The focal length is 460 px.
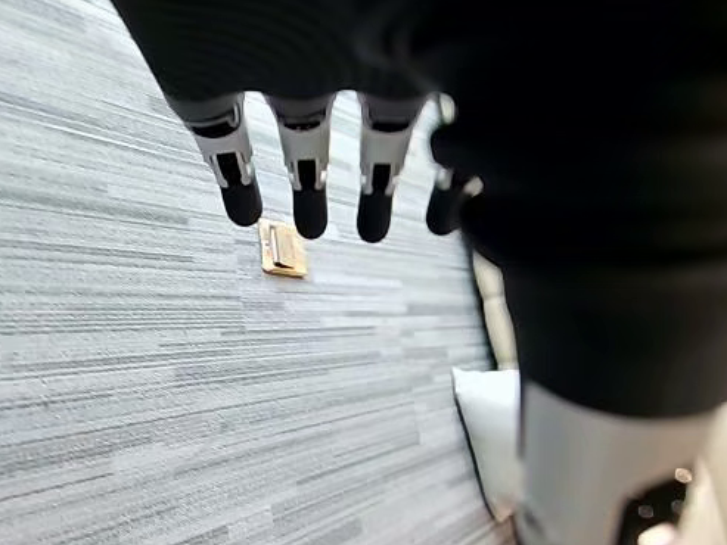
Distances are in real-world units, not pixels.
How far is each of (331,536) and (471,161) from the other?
0.906 metres

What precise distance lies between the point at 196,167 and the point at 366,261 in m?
0.420

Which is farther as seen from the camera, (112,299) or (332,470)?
(332,470)

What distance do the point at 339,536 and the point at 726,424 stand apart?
1378 mm

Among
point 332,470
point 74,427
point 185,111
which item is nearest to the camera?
point 185,111

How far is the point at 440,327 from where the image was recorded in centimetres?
122.7

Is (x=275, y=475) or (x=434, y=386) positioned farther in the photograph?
(x=434, y=386)

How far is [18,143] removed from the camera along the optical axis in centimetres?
64.5

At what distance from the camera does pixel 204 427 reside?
0.715 meters

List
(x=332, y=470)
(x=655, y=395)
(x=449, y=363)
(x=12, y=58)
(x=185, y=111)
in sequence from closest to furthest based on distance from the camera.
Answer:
(x=655, y=395), (x=185, y=111), (x=12, y=58), (x=332, y=470), (x=449, y=363)

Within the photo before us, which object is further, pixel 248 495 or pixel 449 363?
pixel 449 363

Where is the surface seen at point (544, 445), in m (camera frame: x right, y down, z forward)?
(0.035, 0.033, 0.085)

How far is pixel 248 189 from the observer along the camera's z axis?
0.167m

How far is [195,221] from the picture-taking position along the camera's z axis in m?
0.801

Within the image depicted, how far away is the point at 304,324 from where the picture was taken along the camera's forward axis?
35.65 inches

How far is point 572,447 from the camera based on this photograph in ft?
0.265

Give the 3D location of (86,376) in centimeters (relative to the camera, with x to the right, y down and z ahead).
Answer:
(-37.1, 14.0, 62.4)

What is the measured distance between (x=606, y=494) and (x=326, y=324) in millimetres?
874

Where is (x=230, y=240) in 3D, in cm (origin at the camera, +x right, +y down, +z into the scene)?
(-23.7, -5.5, 83.9)

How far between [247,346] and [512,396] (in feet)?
2.305

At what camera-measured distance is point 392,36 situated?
70mm

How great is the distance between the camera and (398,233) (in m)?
1.201

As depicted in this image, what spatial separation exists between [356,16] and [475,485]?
127.6cm
